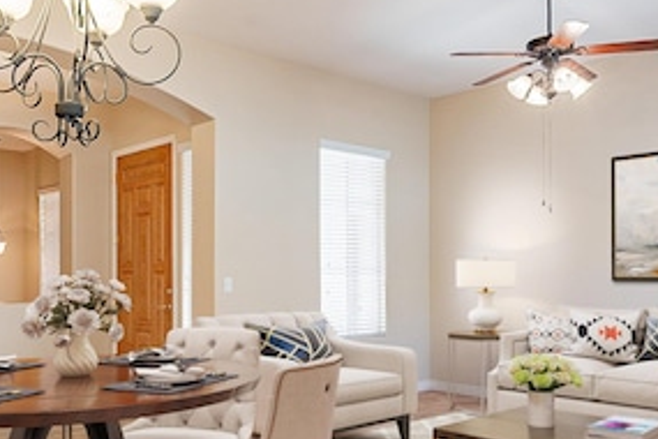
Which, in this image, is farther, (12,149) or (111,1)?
(12,149)

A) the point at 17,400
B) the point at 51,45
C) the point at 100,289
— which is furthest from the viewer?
the point at 51,45

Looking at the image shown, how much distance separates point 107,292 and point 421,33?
3548 millimetres

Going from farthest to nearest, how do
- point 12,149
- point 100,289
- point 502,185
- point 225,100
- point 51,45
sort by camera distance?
point 12,149 → point 502,185 → point 225,100 → point 51,45 → point 100,289

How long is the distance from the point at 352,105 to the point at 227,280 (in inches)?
83.1

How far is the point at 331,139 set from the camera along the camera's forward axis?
634 cm

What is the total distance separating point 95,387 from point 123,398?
299mm

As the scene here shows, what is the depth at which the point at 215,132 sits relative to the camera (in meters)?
5.43

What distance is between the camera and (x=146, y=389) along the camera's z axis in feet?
6.90

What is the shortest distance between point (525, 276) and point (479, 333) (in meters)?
0.77

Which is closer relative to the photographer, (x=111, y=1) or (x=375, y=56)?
(x=111, y=1)

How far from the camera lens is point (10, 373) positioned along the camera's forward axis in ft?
8.51

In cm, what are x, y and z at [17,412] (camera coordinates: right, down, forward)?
(-78, 49, 177)

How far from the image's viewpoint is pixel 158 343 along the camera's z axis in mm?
6528

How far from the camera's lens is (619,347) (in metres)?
5.07

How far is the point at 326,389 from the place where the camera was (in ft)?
6.17

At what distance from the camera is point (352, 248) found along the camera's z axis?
660cm

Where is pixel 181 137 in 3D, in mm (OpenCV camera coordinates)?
(-1305, -709, 6420)

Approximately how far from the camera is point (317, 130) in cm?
622

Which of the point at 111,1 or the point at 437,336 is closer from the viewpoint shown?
the point at 111,1

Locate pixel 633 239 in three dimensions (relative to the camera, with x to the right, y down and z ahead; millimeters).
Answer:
(2438, 166, 5613)

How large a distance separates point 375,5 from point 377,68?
4.63ft

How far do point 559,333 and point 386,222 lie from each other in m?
2.10
